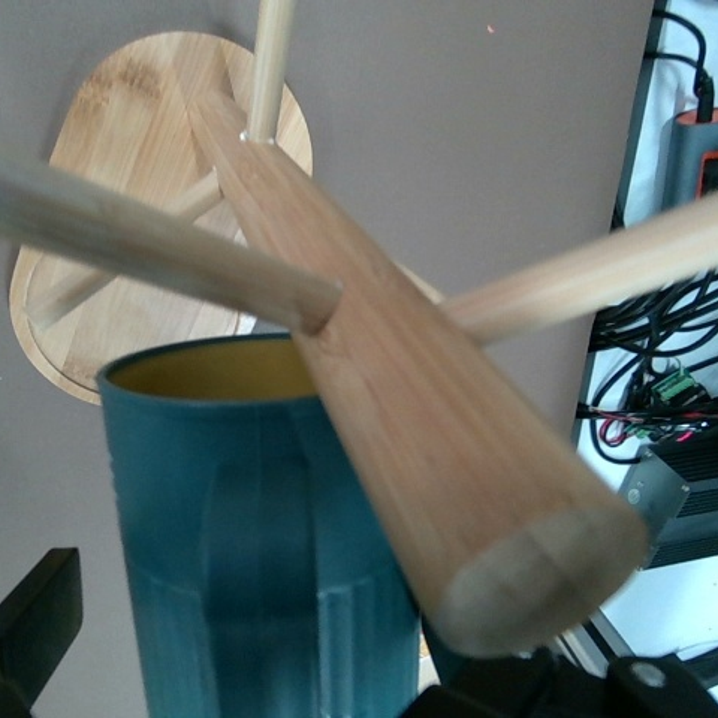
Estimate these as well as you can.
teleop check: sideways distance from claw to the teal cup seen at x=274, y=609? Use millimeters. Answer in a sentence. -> It's 8 millimeters to the right.
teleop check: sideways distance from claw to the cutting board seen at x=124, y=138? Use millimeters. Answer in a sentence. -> It's 70 millimeters to the left.
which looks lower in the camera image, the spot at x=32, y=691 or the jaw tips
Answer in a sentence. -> In the camera image, the spot at x=32, y=691 appears lower than the jaw tips.
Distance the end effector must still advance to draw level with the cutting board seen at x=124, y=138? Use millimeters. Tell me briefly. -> 133 millimeters along the approach axis.
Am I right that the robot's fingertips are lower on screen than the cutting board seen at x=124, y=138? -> Yes.
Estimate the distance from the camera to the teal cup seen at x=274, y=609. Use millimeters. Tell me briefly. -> Roughly 97 millimeters.
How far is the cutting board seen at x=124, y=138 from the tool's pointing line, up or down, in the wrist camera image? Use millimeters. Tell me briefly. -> 163 millimeters up relative to the gripper axis.
